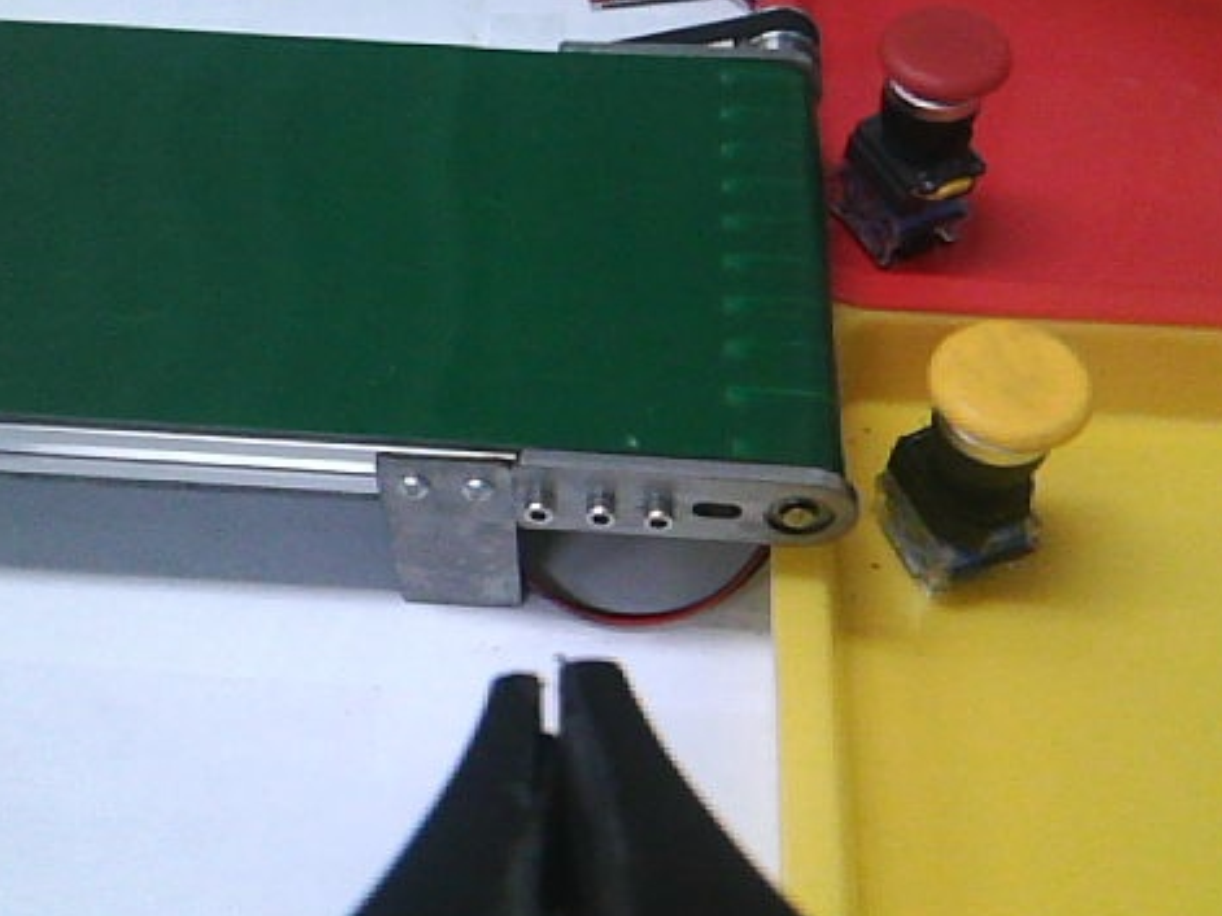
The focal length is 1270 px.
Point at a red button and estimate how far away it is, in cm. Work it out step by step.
Location: (943, 53)
Edge pixels: (880, 55), (1010, 55)
Size in the image = 1010 - 880 = 130 px
Real size ≈ 3.6 cm
Depth = focal length × real size / size in the image = 1270 × 3.6 / 130 = 35.2 cm
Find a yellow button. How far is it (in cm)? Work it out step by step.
Location: (1005, 382)
Edge pixels: (946, 419), (1074, 355)
Size in the image = √((1074 - 946)² + (419 - 355)²) = 143 px
Real size ≈ 3.6 cm
Depth = focal length × real size / size in the image = 1270 × 3.6 / 143 = 32.0 cm
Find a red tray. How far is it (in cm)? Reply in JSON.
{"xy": [1179, 138], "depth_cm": 45.6}
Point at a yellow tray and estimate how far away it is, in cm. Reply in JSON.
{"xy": [1085, 774], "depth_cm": 32.4}
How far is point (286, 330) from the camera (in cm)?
32.1
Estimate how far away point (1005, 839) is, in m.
0.314
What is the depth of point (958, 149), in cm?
38.8
